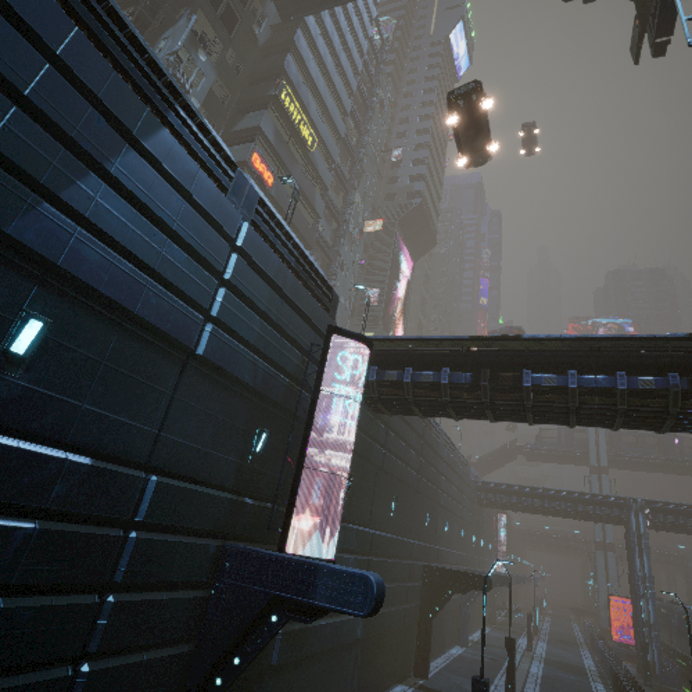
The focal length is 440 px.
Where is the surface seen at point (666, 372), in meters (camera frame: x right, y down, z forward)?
(9.55, 0.75, 12.79)

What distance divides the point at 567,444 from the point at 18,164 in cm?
6820

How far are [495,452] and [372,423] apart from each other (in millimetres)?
53631

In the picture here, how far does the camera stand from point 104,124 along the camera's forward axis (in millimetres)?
7341

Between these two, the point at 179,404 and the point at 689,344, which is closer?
the point at 179,404

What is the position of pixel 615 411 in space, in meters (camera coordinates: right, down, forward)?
(8.32, 1.97, 13.43)

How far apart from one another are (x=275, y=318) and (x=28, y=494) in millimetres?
6528

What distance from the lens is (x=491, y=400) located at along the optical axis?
14896mm

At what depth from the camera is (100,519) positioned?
25.2ft

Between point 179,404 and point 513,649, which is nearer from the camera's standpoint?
point 179,404

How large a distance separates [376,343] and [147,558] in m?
10.3

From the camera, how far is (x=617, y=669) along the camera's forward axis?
30.4m

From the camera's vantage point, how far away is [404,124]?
63.3 m

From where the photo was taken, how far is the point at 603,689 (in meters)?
27.4

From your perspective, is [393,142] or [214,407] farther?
[393,142]

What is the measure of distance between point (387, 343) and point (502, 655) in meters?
28.8

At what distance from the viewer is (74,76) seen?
689cm

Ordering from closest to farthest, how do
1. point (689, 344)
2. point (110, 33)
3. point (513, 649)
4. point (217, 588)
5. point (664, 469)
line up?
point (110, 33), point (217, 588), point (689, 344), point (513, 649), point (664, 469)

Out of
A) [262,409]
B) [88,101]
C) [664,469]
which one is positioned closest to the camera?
[88,101]

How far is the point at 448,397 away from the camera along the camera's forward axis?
1530 centimetres

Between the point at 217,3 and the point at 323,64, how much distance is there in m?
11.2

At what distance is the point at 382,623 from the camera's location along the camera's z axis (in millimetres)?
19275

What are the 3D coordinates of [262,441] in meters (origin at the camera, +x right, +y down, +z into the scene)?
(-2.07, 2.38, 11.65)
